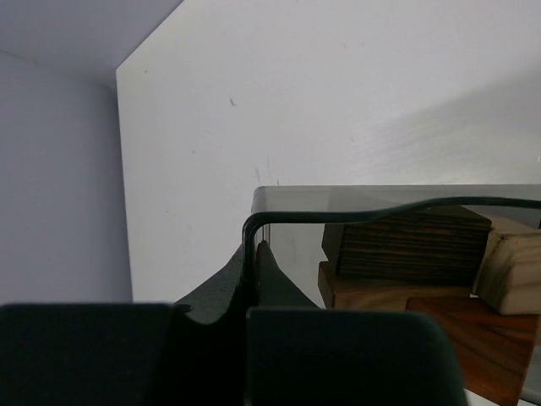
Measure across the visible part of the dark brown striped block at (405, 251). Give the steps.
Real span: about 2.9 cm
Edges: (404, 281), (407, 213)
Apparent span = sqrt((407 - 404)^2 + (281 - 213)^2) = 68 px
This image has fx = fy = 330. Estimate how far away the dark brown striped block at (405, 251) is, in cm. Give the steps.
Depth = focal length * real span / apparent span = 330 * 2.9 / 68 = 14.1 cm
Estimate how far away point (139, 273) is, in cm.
48.1
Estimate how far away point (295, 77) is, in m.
0.300
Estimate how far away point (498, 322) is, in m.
0.117
